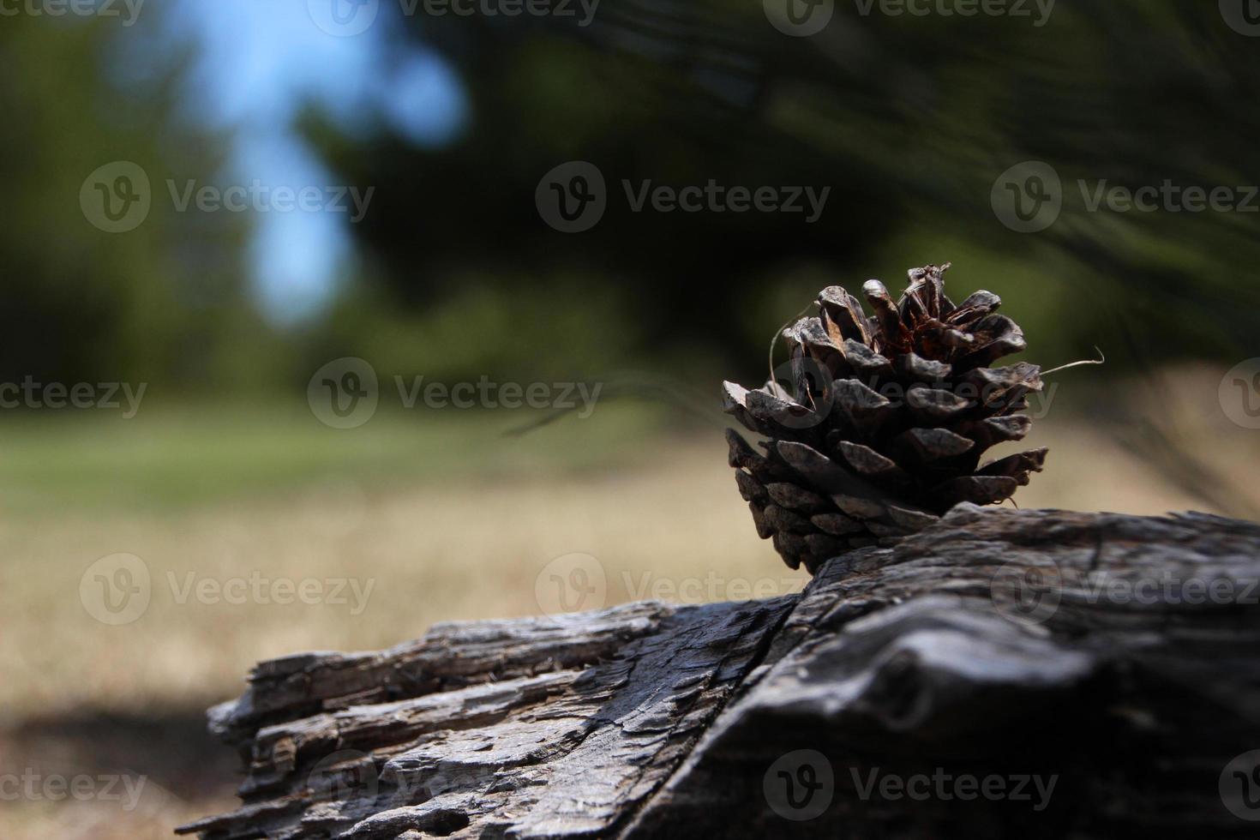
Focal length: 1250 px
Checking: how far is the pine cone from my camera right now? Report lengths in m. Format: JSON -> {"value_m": 0.229}
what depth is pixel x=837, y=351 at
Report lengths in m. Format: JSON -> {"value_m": 0.231}
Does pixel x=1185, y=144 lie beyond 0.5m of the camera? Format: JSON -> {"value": false}
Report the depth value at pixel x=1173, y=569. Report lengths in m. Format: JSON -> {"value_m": 0.206}
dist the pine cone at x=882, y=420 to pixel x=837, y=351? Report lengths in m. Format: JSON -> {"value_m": 0.015}
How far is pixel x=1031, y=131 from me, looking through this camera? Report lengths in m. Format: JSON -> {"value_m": 0.210}
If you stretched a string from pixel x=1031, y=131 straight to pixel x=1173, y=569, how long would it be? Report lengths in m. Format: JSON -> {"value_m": 0.077}
